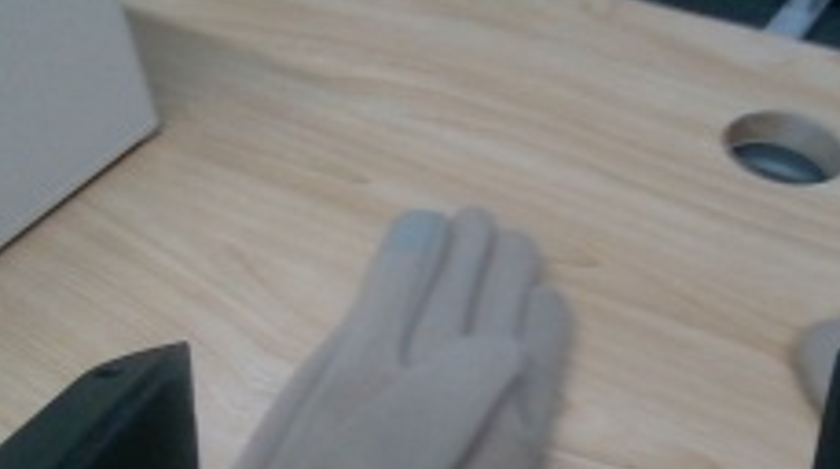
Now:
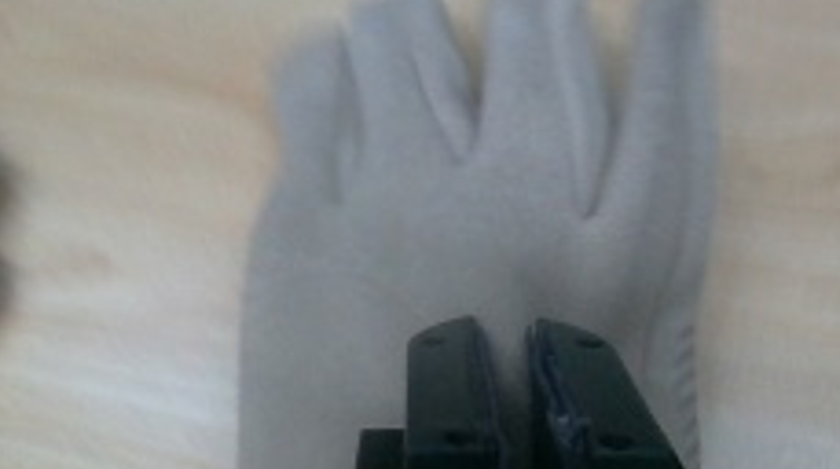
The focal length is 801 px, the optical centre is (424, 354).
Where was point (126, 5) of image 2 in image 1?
[681, 260]
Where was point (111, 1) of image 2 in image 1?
[668, 254]
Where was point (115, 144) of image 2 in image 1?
[702, 375]
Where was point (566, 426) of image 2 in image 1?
on the gripper
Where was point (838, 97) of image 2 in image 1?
out of view
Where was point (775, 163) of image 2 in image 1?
out of view
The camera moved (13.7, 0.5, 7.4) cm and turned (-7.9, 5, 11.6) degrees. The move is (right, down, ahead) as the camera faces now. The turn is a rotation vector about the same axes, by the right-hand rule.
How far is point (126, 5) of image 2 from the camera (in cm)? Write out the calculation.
In image 1: (681, 260)
Lens distortion: small
Without the rotation = (681, 260) rotated by (7.9, -5, -11.6) degrees = (577, 106)
Shift in x = 577 - 126 = 451 px
Pixels from centre = 577 - 424 = 153 px
Depth = (focal length × move right - pixels from centre × move ahead) / shift = (801 × 13.7 - 153 × 7.4) / 451 = (10973.7 - 1132.2) / 451 = 9841.5 / 451 = 21.8 cm
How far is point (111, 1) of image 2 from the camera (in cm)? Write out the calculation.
In image 1: (668, 254)
Lens distortion: small
Without the rotation = (668, 254) rotated by (7.9, -5, -11.6) degrees = (564, 102)
Shift in x = 564 - 111 = 453 px
Pixels from centre = 564 - 424 = 140 px
Depth = (focal length × move right - pixels from centre × move ahead) / shift = (801 × 13.7 - 140 × 7.4) / 453 = (10973.7 - 1036) / 453 = 9937.7 / 453 = 21.9 cm
